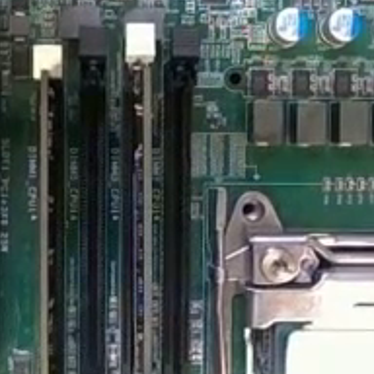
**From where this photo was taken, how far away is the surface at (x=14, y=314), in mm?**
187 mm

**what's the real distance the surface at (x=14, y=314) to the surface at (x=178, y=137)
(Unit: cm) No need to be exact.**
6 cm

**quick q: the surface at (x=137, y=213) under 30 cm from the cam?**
yes

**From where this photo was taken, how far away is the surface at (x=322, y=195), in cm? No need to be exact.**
19 cm

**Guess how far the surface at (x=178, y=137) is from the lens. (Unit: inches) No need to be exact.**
7 in

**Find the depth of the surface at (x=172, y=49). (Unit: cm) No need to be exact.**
17 cm

